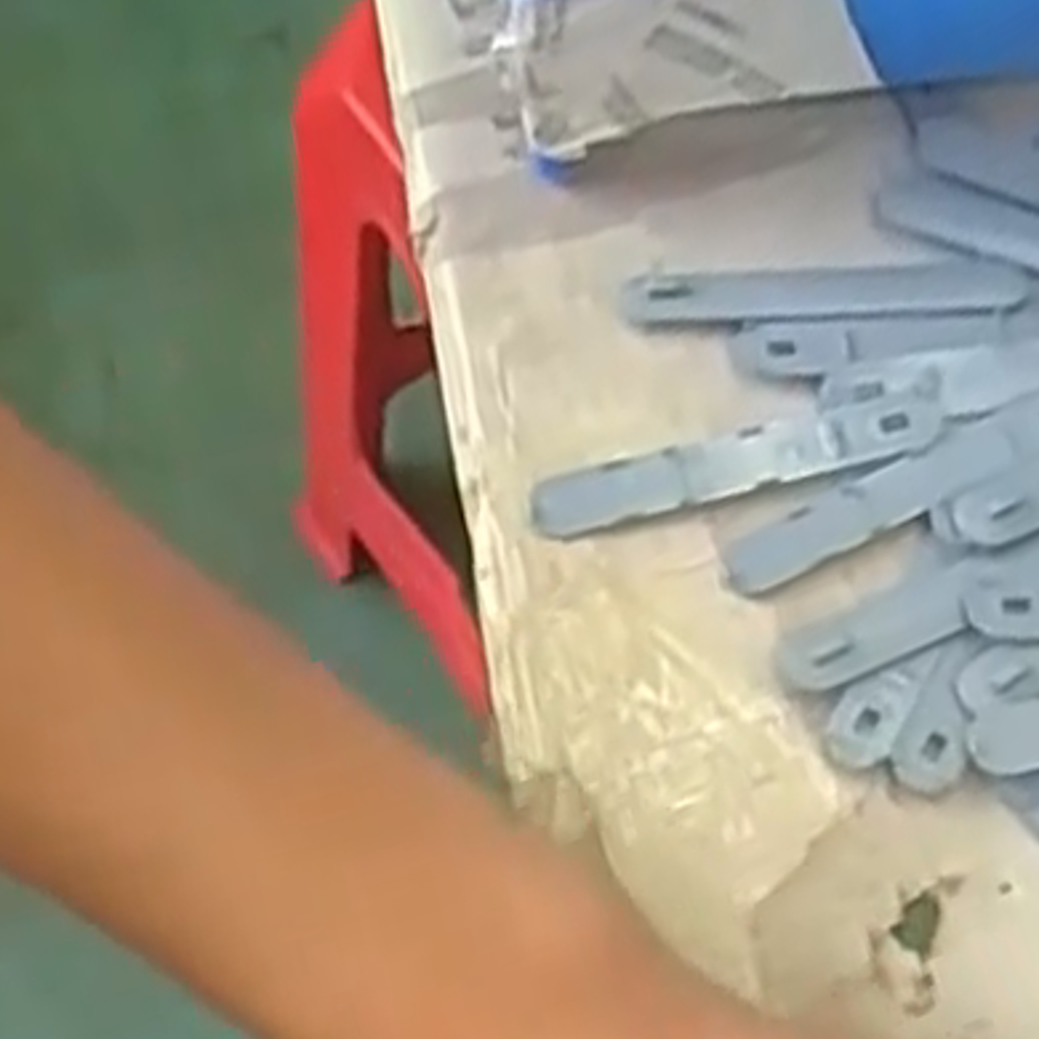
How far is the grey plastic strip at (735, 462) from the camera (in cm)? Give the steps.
Opposite edges: (531, 518), (939, 414)
True size ≈ 9.6 cm
Size in the image = √((939 - 531)² + (518 - 414)²) = 421 px
Focal length ≈ 1850 px
Depth = focal length × true size / size in the image = 1850 × 9.6 / 421 = 42.2 cm
